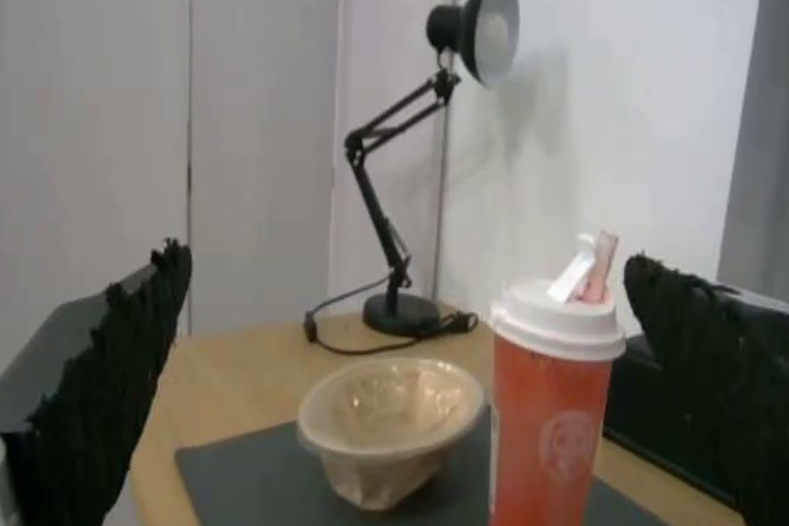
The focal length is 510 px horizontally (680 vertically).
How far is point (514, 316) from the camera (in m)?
0.34
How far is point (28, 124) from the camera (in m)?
0.99
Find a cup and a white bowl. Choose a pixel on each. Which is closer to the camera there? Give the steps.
Cup: at (558, 349), depth ≈ 31.6 cm
White bowl: at (380, 422), depth ≈ 56.4 cm
Compare the depths: 31.6 < 56.4
Answer: cup
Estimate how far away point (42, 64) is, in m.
0.99
